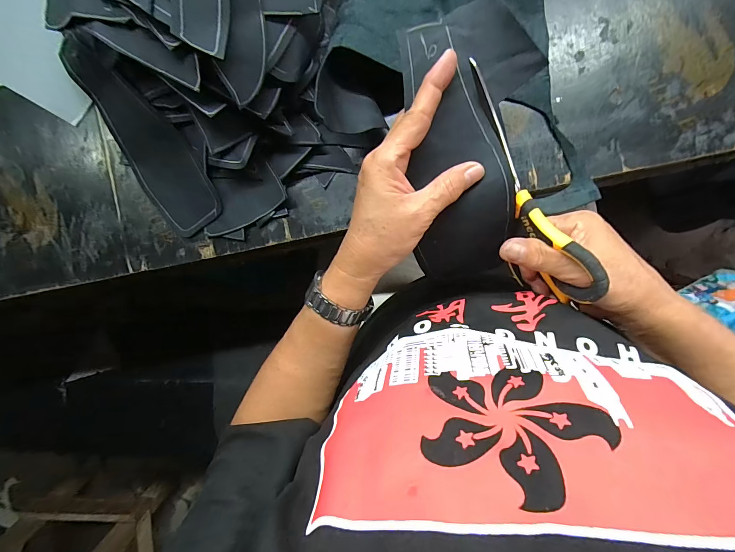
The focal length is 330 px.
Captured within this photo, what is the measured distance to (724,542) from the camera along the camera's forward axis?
11.8cm

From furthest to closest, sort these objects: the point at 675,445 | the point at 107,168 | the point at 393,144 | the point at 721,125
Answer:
the point at 107,168 → the point at 721,125 → the point at 393,144 → the point at 675,445

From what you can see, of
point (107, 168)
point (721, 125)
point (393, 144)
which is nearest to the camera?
point (393, 144)

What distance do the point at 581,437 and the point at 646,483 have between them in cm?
2.6

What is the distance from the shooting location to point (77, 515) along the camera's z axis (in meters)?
1.275

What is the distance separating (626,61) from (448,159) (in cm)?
19.9

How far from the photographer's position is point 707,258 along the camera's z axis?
943 mm

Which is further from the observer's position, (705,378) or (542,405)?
(705,378)

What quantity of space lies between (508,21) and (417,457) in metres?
0.278

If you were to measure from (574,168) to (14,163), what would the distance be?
553 mm

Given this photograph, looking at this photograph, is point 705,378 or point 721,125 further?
point 721,125

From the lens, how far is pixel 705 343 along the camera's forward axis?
228mm

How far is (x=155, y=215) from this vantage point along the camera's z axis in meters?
0.342

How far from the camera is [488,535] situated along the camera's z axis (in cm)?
13.4

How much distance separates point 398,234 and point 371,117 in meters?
0.119

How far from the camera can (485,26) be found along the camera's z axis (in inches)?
8.83

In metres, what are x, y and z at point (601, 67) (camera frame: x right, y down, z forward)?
(0.206, -0.184, 0.291)

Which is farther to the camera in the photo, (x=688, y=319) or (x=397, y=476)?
(x=688, y=319)

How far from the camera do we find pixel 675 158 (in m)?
0.288

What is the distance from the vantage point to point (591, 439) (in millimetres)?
155

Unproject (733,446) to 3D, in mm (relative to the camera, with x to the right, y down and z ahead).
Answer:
(161, 75, 145)

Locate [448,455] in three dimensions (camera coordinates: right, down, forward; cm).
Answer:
(4.0, 8.8, 16.2)

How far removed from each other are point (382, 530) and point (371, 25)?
13.41 inches
